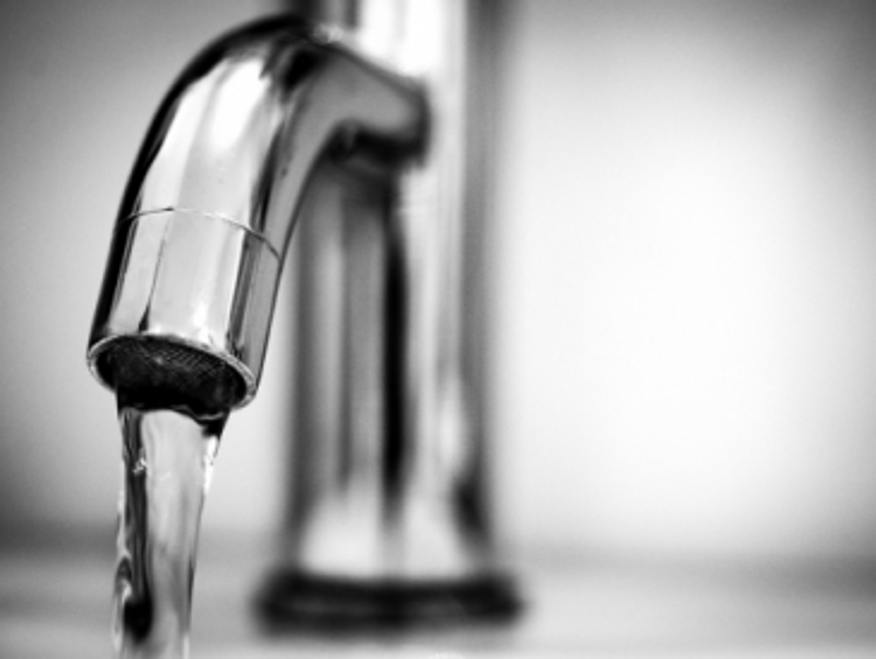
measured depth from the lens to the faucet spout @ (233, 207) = 291 millimeters.
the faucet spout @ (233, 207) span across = 26 millimeters.
